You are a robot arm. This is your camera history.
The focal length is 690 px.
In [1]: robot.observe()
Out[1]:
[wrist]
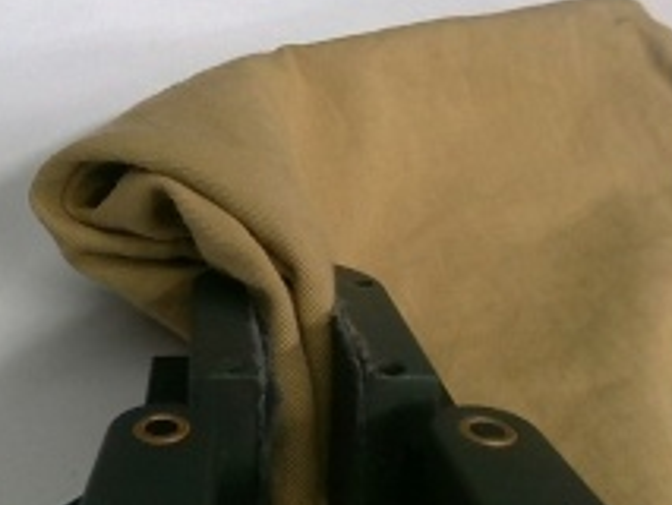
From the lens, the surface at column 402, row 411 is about 7.6 cm away.
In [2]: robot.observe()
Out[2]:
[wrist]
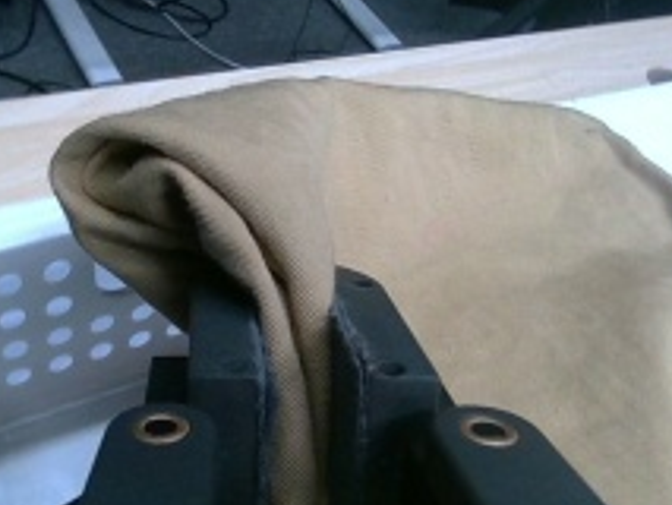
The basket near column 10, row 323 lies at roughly 19.8 cm from the camera.
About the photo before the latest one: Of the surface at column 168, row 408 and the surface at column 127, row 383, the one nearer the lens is the surface at column 168, row 408.
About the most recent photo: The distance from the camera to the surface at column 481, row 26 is 197.6 cm.
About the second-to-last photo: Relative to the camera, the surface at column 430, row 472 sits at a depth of 7.2 cm.
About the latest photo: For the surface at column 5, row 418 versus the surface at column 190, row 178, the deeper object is the surface at column 5, row 418.
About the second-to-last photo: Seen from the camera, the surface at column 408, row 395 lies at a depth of 7.6 cm.
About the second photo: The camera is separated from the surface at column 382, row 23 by 181.7 cm.
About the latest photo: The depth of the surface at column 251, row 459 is 7.5 cm.
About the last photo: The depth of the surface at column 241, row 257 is 8.7 cm.
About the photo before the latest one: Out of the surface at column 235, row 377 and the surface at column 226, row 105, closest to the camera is the surface at column 235, row 377.
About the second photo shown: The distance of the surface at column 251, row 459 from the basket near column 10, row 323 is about 15.3 cm.
